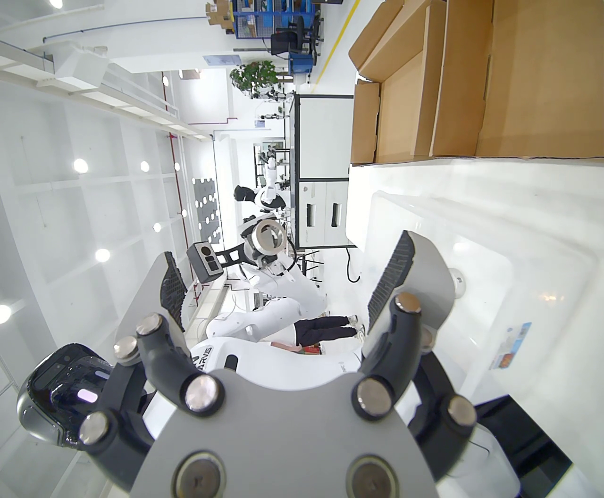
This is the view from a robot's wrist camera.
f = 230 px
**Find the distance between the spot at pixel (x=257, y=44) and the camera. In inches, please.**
Roughly 134.7 inches.

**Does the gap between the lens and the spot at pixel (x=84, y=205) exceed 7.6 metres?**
No.

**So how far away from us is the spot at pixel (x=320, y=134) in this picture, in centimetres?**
Roughly 98.5 centimetres.

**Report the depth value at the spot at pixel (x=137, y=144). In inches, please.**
Roughly 191.7 inches.

